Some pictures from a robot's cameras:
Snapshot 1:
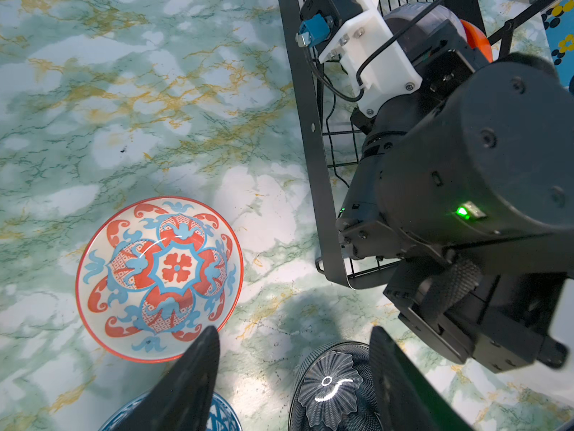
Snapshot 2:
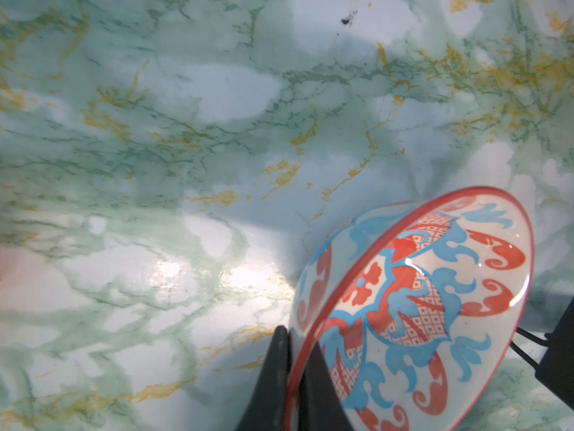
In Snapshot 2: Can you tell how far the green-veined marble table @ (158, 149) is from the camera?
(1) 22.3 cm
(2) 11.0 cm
2
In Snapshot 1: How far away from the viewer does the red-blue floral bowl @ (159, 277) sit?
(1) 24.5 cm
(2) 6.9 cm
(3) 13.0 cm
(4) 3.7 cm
1
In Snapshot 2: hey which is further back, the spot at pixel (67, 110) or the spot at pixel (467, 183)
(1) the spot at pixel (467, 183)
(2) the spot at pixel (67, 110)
1
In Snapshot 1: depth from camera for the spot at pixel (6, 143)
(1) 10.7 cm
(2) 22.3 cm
2
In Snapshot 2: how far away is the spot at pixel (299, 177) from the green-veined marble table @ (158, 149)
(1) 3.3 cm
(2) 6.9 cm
2
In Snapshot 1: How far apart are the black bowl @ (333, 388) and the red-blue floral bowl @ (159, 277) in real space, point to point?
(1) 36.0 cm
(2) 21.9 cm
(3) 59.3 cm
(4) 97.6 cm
2
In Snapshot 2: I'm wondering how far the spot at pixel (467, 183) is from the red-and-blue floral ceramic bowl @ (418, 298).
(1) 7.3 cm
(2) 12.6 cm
1
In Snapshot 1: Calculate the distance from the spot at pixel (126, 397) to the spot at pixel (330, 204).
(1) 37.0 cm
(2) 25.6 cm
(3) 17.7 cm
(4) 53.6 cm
2
